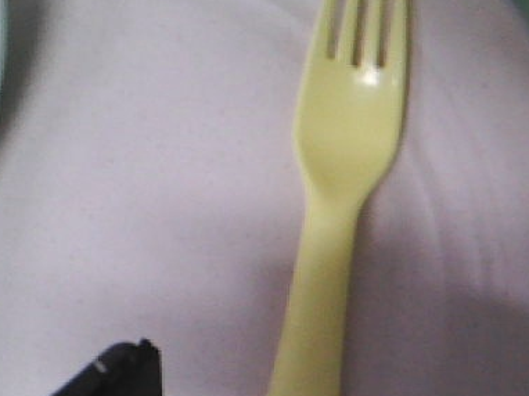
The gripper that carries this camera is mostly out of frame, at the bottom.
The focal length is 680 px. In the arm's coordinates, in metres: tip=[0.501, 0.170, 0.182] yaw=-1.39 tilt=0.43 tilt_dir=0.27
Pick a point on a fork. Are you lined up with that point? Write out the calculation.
Fork: at (333, 261)
Where the gripper would land: (355, 344)
Offset right in the picture ~ -0.004 m
Offset up in the picture ~ 0.020 m
Picture right, in the arm's axes = (cos(yaw), sin(yaw)) = (cos(-1.39), sin(-1.39)) = (0.180, -0.984)
Picture up, in the arm's axes = (-sin(yaw), cos(yaw)) = (0.984, 0.180)
Move = offset right * picture right + offset up * picture up = -0.004 * (0.180, -0.984) + 0.020 * (0.984, 0.180) = (0.019, 0.008) m
Goal = tip + move = (0.501, 0.170) + (0.019, 0.008) = (0.520, 0.178) m
Distance to move = sqrt(0.019**2 + 0.008**2) = 0.021 m
Lined up (within 0.02 m)? 0.021 >= 0.02, so no
